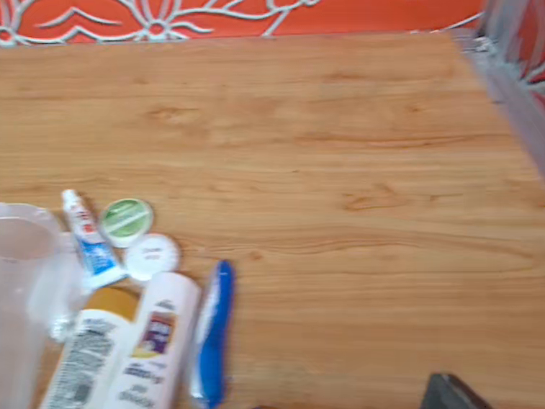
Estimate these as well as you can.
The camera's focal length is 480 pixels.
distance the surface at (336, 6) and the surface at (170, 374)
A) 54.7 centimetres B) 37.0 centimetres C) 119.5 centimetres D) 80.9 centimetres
A
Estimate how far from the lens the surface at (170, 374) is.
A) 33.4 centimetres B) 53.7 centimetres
A
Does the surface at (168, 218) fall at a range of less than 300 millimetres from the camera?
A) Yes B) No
B
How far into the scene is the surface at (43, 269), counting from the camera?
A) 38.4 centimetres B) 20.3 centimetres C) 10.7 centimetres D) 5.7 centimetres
A
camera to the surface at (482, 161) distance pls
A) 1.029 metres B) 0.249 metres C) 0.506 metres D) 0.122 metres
C
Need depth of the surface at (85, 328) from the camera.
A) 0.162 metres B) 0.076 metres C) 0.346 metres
C
